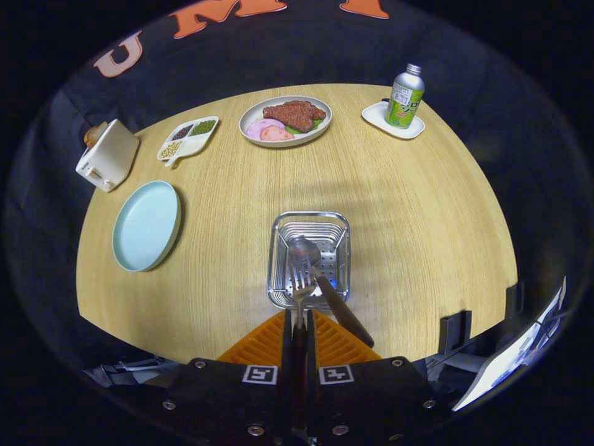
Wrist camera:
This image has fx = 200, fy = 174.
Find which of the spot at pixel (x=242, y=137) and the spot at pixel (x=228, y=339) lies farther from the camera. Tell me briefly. Probably the spot at pixel (x=242, y=137).
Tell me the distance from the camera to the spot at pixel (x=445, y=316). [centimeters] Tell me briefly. I'd estimate 21.5 cm.
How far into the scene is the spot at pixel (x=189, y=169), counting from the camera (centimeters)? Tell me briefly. Roughly 39.1 cm from the viewpoint.
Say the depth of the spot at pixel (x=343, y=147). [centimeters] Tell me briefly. The depth is 35.8 cm.
